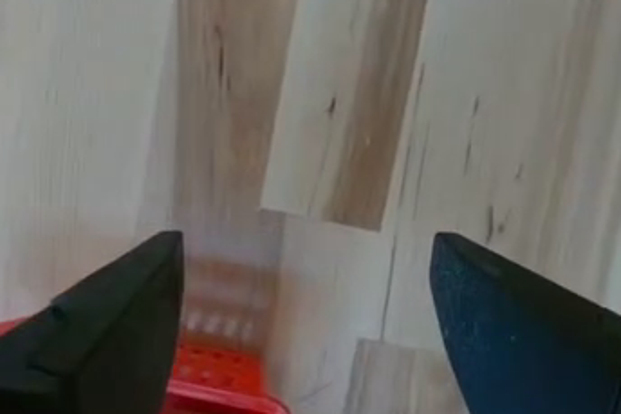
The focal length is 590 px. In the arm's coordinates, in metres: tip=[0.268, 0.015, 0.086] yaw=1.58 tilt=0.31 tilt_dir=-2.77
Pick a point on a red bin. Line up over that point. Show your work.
Red bin: pixel (208, 376)
Going straight down, the gripper lands at: (325, 197)
Offset right in the picture ≈ -0.034 m
Offset up in the picture ≈ -0.052 m
Picture right, in the arm's axes = (cos(yaw), sin(yaw)) = (cos(1.58), sin(1.58)) = (-0.009, 1.000)
Picture up, in the arm's axes = (-sin(yaw), cos(yaw)) = (-1.000, -0.009)
Move = offset right · picture right + offset up · picture up = -0.034 · (-0.009, 1.000) + (-0.052) · (-1.000, -0.009) = (0.052, -0.034) m
Target = tip + move = (0.268, 0.015) + (0.052, -0.034) = (0.320, -0.019) m
Length of the move = √(0.052² + (-0.034)²) = 0.062 m
Lined up before moving (within 0.02 m)? 0.062 ≥ 0.02, so no
